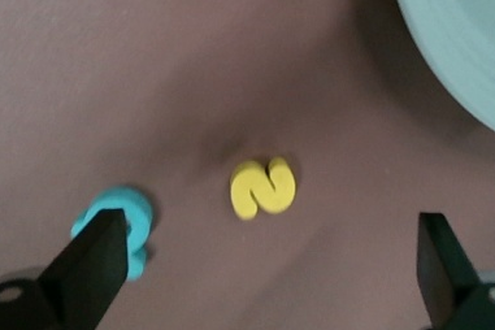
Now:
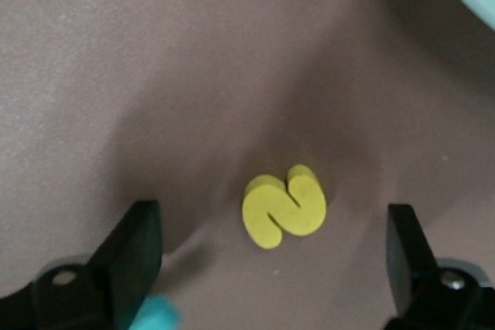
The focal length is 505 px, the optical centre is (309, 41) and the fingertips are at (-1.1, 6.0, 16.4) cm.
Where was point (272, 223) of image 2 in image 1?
[252, 198]
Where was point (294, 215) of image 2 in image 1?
[269, 195]
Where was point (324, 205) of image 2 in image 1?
[293, 191]
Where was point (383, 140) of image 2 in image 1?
[344, 148]
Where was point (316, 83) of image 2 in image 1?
[298, 92]
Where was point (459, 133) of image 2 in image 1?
[400, 153]
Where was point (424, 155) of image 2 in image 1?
[372, 165]
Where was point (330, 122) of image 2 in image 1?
[307, 128]
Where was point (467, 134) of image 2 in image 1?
[406, 155]
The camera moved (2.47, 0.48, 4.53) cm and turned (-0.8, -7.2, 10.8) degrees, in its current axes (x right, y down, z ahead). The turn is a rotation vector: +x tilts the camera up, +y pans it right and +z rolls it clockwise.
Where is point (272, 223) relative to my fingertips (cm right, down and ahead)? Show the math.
Same point in image 1: (252, 198)
Lens distortion: small
Corrected for the turn = (252, 198) rotated by (0.8, 7.2, -10.8) degrees = (345, 192)
Parallax in x = 345 - 272 = 73 px
Pixels from centre = 345 - 309 = 36 px
Depth = (focal length * move right - pixels from centre * move ahead) / parallax = (505 * 2.47 - 36 * 4.53) / 73 = (1247.35 - 163.08) / 73 = 1084.27 / 73 = 14.9 cm
Right of the camera = (x - centre x) * depth / focal length = (272 - 309) * 14.9 / 505 = -1.1 cm
Down from the camera = (y - centre y) * depth / focal length = (223 - 41) * 14.9 / 505 = 5.4 cm
Offset = (right, down, depth) - fingertips = (-1.1, 5.4, 14.9) - (-1.1, 6.0, 16.4) = (0.0, -0.6, -1.5) cm
Is that point where the fingertips would close? yes
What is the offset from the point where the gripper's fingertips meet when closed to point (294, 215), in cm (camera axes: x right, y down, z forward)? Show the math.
Same point in image 1: (269, 195)
Lens distortion: small
Corrected for the turn = (269, 195) rotated by (0.8, 7.2, -10.8) degrees = (361, 186)
Parallax in x = 361 - 294 = 67 px
Pixels from centre = 361 - 309 = 52 px
Depth = (focal length * move right - pixels from centre * move ahead) / parallax = (505 * 2.47 - 52 * 4.53) / 67 = (1247.35 - 235.56) / 67 = 1011.79 / 67 = 15.1 cm
Right of the camera = (x - centre x) * depth / focal length = (294 - 309) * 15.1 / 505 = -0.4 cm
Down from the camera = (y - centre y) * depth / focal length = (215 - 41) * 15.1 / 505 = 5.2 cm
Offset = (right, down, depth) - fingertips = (-0.4, 5.2, 15.1) - (-1.1, 6.0, 16.4) = (0.7, -0.8, -1.3) cm
Is that point where the fingertips would close? yes
